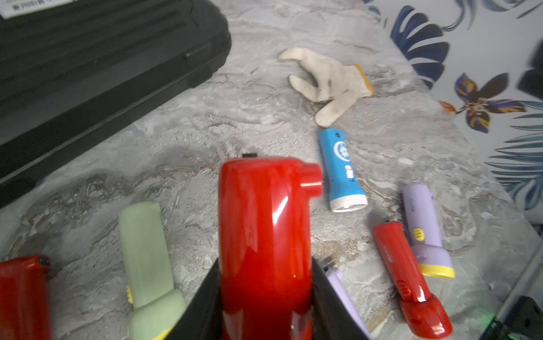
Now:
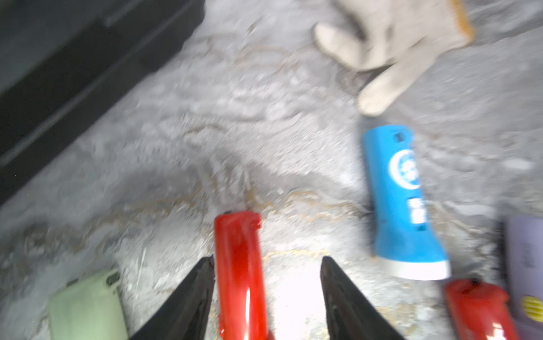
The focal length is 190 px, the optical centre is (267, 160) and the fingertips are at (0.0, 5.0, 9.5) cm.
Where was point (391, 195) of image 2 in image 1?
[336, 164]
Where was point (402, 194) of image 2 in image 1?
[341, 163]
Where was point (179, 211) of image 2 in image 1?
[204, 173]
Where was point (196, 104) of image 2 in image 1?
[217, 110]
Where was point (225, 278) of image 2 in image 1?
[234, 199]
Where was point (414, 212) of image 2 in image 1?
[348, 171]
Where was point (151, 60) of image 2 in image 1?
[193, 81]
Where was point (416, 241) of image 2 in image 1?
[350, 185]
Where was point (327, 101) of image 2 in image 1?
[298, 117]
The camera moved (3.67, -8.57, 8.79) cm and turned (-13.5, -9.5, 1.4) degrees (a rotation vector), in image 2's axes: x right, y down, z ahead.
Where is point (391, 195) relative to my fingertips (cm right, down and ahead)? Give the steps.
Match in image 1: (336, 164)
Lens distortion: small
With the camera's turn undone = (336, 164) rotated by (13.5, 9.5, -1.4) degrees = (376, 115)
Shift in y = 115 − 195 = -80 px
Pixels from centre = 115 − 160 = -45 px
Depth = (focal length × move down − pixels from centre × move ahead) / shift = (190 × (-8.57) − (-45) × 8.79) / (-80) = (-1628.3 − (-395.55)) / (-80) = -1232.75 / (-80) = 15.4 cm
Right of the camera ≈ 10.1 cm
Down from the camera ≈ 2.6 cm
From the fingertips = (right, down, depth) − fingertips = (10.1, 2.6, 15.4) − (0.0, 5.0, 9.5) = (10.1, -2.4, 5.9) cm
Between the fingers? no
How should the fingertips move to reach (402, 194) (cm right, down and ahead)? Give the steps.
Match in image 1: (341, 163)
Lens distortion: small
With the camera's turn undone = (341, 163) rotated by (13.5, 9.5, -1.4) degrees = (382, 113)
Shift in y = 113 − 194 = -81 px
Pixels from centre = 113 − 160 = -47 px
Depth = (focal length × move down − pixels from centre × move ahead) / shift = (190 × (-8.57) − (-47) × 8.79) / (-81) = (-1628.3 − (-413.13)) / (-81) = -1215.17 / (-81) = 15.0 cm
Right of the camera ≈ 10.6 cm
Down from the camera ≈ 2.5 cm
From the fingertips = (right, down, depth) − fingertips = (10.6, 2.5, 15.0) − (0.0, 5.0, 9.5) = (10.6, -2.5, 5.5) cm
Between the fingers? no
